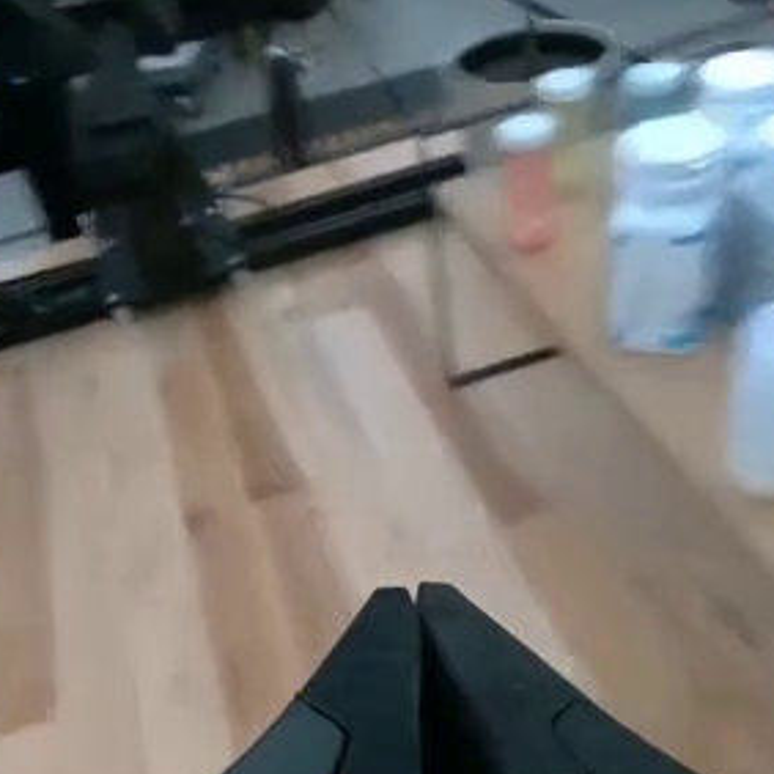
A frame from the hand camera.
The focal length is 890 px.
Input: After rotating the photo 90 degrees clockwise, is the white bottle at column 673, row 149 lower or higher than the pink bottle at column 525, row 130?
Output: lower
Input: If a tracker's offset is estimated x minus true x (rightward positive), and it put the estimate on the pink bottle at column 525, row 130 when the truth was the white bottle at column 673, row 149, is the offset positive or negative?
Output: negative
